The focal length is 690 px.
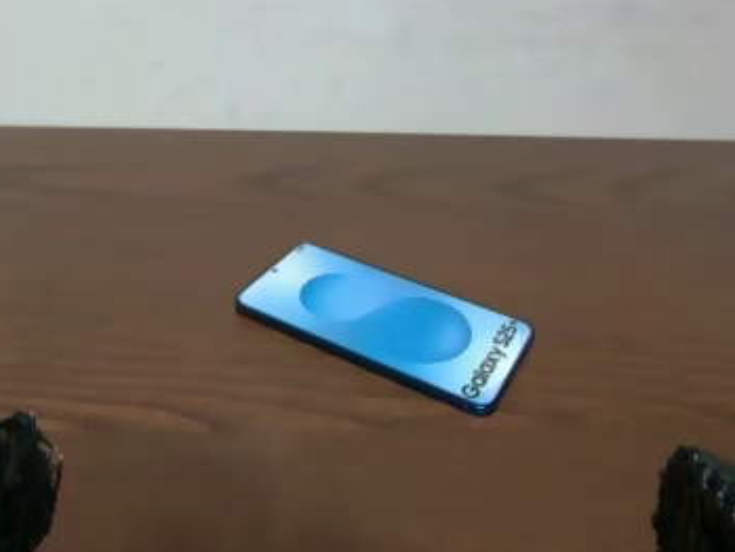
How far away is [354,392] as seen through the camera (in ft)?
1.143

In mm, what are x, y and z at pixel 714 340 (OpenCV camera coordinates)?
(200, 37, 398)

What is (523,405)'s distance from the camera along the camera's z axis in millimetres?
347

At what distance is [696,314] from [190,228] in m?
0.328

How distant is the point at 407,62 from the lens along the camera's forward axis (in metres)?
0.583

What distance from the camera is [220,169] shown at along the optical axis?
1.771 ft

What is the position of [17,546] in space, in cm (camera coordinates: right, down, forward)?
(-4.7, 3.6, 9.2)

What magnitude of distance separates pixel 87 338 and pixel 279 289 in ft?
0.355

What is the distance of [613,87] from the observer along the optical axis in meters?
0.614

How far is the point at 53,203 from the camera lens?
48.1cm

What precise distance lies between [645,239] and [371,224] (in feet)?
0.637

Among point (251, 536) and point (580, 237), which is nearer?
point (251, 536)

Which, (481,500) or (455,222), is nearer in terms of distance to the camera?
(481,500)

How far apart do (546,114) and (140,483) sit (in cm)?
48.3

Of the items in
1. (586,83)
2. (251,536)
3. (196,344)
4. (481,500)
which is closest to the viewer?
(251,536)

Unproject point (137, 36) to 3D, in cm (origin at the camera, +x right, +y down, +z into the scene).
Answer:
(-19.0, -19.7, 55.0)

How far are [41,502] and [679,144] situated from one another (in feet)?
2.125

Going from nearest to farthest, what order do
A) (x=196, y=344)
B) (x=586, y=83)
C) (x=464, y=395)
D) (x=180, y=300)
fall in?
1. (x=464, y=395)
2. (x=196, y=344)
3. (x=180, y=300)
4. (x=586, y=83)

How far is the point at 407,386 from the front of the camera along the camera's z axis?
1.158ft

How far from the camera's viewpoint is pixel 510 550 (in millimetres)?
281

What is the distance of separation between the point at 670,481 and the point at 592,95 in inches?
22.82

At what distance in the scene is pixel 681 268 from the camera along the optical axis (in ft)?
1.502

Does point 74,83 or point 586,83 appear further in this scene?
point 586,83
